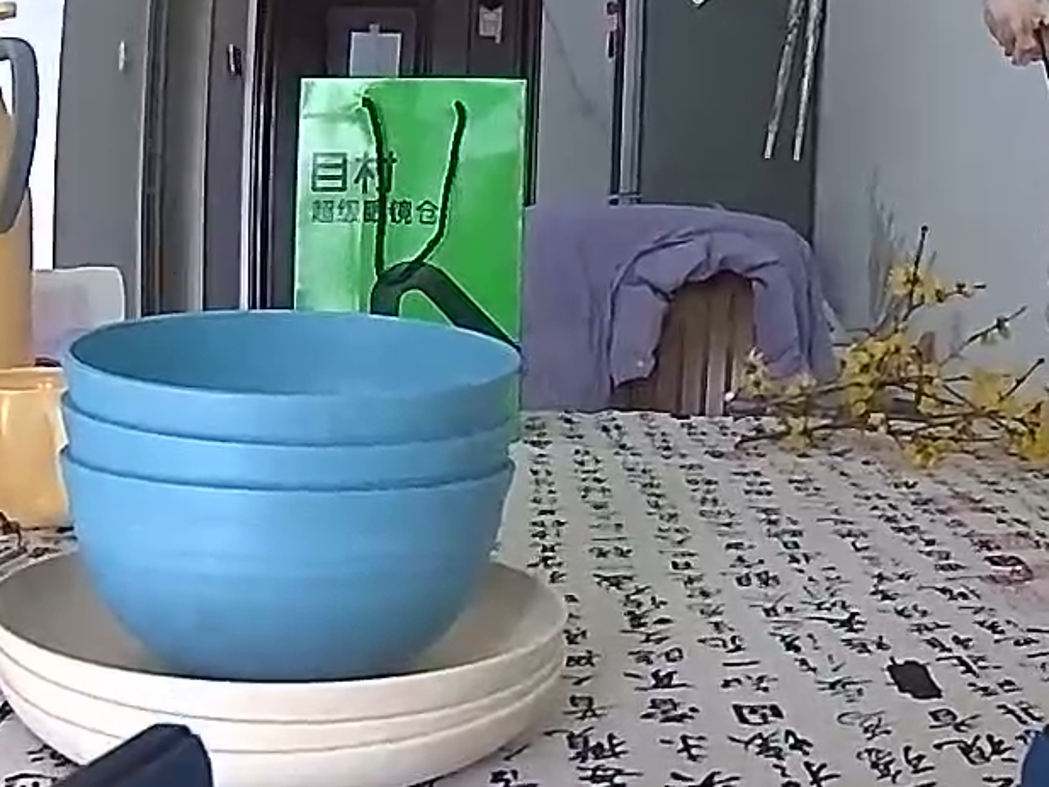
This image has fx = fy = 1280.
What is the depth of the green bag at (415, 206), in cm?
94.3
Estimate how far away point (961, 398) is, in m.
0.94
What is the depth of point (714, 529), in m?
0.70
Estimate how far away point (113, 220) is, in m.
3.37
